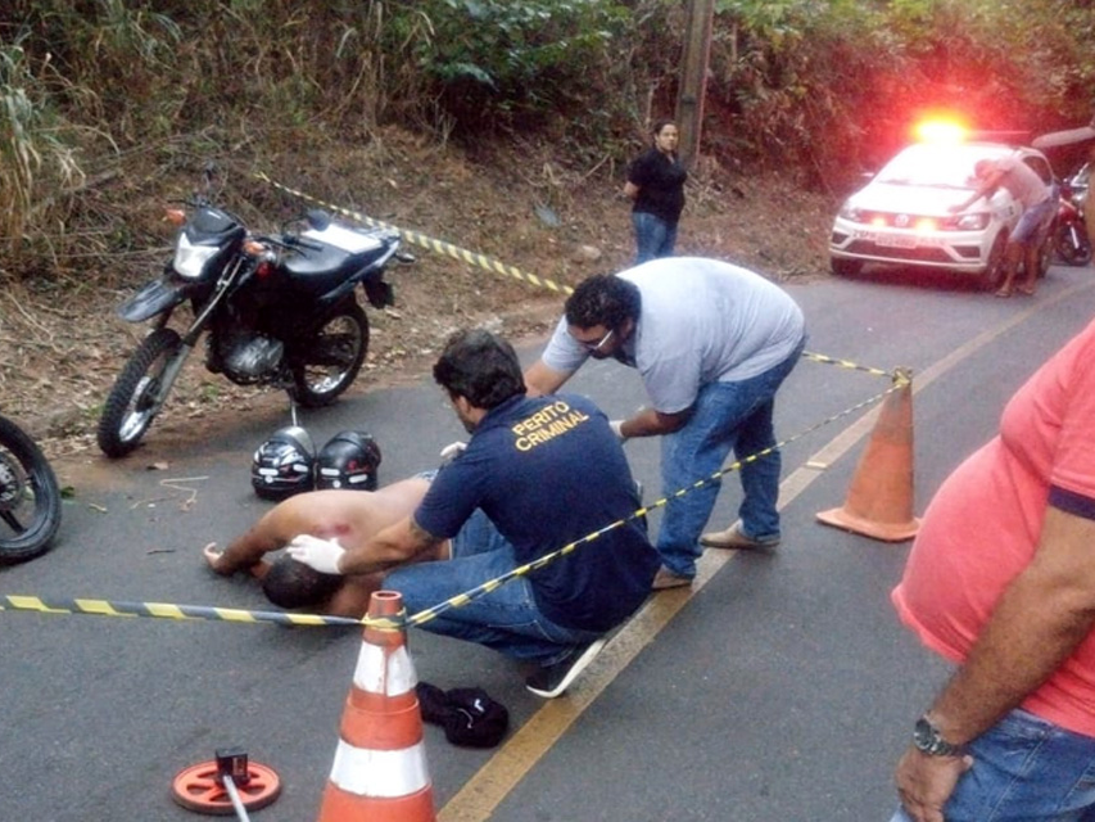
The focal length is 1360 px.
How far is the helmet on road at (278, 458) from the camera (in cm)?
630.1
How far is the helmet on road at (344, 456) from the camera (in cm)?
619.9
